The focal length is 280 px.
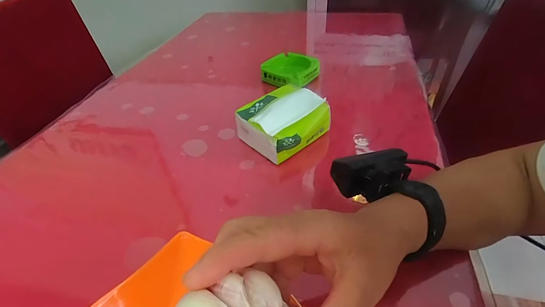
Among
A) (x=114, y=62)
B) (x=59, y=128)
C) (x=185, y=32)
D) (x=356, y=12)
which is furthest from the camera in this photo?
(x=114, y=62)

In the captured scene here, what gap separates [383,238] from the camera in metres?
0.174

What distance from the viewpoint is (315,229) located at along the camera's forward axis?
151 mm

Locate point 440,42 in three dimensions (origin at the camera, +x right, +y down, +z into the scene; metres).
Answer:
(0.602, -0.398, 1.010)

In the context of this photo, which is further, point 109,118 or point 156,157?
point 109,118

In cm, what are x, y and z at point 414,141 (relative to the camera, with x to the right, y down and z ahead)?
(21.0, -1.8, 41.7)

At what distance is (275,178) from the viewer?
15.28 inches

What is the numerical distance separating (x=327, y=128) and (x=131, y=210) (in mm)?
281

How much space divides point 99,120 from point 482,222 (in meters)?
0.543

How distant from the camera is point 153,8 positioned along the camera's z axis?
4.331ft

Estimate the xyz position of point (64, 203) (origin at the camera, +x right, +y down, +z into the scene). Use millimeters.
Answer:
(-261, 63, 355)

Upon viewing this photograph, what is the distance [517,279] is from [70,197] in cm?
81.1

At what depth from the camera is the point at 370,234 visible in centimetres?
17.1

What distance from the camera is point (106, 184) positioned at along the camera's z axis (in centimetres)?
37.9

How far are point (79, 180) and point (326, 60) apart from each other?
2.776 ft

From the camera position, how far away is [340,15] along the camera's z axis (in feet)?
2.957

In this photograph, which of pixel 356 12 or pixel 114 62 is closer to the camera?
pixel 356 12

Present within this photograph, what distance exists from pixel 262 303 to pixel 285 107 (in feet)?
0.931

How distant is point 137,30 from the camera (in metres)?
1.436

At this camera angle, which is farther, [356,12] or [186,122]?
[356,12]

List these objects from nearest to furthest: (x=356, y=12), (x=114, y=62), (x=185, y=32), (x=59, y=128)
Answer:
(x=59, y=128), (x=356, y=12), (x=185, y=32), (x=114, y=62)

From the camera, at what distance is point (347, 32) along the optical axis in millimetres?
973

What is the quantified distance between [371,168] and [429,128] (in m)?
0.226
